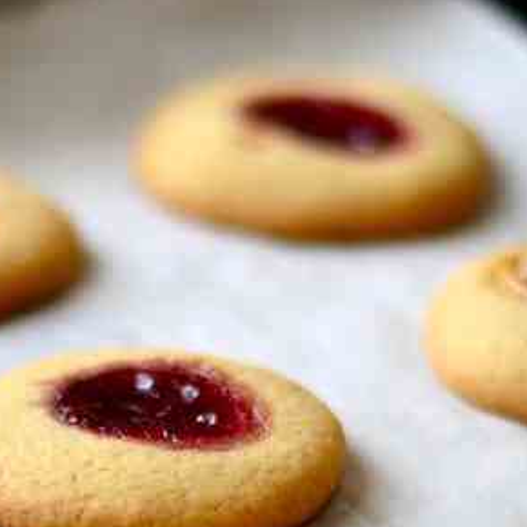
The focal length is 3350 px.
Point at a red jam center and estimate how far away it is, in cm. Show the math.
Pixel: (159, 406)
Opposite edges: (55, 397), (258, 415)
Span in the image = √((258 − 55)² + (415 − 397)²) = 204 px
True span ≈ 2.6 cm
Distance = focal length × true span ÷ span in the image = 3350 × 2.6 ÷ 204 = 42.7 cm
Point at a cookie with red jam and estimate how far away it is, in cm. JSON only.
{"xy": [144, 453], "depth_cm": 41.1}
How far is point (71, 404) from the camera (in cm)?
42.5
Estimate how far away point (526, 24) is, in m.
0.545
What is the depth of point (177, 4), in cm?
54.1
